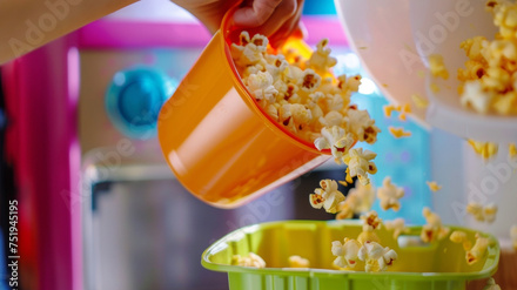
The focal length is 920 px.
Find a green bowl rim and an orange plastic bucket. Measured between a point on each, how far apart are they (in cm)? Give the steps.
Green bowl rim: pixel (348, 274), depth: about 61.4 cm
Orange plastic bucket: pixel (228, 132), depth: about 65.8 cm
Difference across the image: about 12.7 cm
Depth difference = 65.8 - 61.4 = 4.4 cm
Distance = sqrt(difference across the image^2 + depth difference^2) = sqrt(12.7^2 + 4.4^2) = 13.4 cm
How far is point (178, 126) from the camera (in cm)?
70.2
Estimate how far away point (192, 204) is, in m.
0.891
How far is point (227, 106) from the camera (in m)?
0.654
